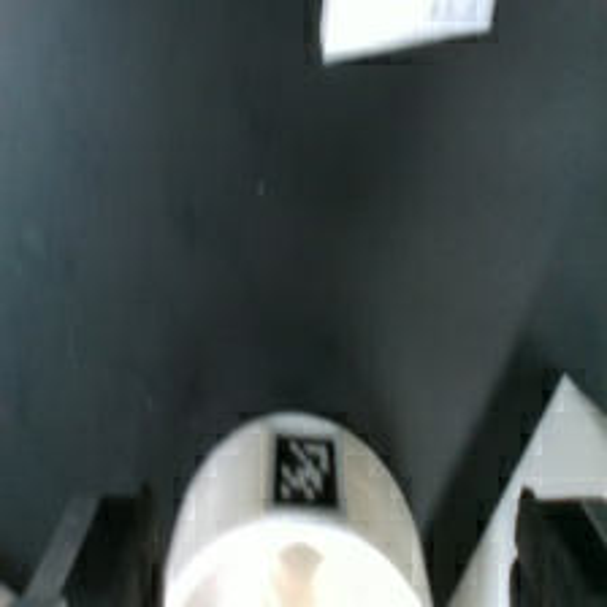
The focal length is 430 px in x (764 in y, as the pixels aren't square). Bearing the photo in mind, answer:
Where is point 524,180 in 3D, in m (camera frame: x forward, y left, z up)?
(0.134, -0.067, 0.021)

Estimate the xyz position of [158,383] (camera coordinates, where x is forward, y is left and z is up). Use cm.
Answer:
(14.9, 5.2, -1.7)

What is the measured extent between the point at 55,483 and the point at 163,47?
0.329 ft

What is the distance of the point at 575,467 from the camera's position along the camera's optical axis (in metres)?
0.135

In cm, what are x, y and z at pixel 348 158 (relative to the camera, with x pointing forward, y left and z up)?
(13.2, -1.2, 2.4)

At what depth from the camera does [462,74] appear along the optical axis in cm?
12.7

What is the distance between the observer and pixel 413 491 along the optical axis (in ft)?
0.521

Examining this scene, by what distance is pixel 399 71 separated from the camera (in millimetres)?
126

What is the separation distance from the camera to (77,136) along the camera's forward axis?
0.429 ft

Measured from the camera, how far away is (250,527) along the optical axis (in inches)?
4.88

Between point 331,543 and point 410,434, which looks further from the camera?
point 410,434

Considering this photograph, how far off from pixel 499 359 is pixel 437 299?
0.026m

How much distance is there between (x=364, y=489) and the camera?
0.458 ft

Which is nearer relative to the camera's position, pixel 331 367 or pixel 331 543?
pixel 331 543

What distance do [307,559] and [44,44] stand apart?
0.406 feet

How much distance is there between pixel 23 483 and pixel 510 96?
184 mm

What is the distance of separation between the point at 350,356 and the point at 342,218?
28 mm

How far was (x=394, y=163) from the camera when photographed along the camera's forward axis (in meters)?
0.132

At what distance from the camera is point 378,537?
0.432 feet

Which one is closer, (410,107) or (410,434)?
(410,107)

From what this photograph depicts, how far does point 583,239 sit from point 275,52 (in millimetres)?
103
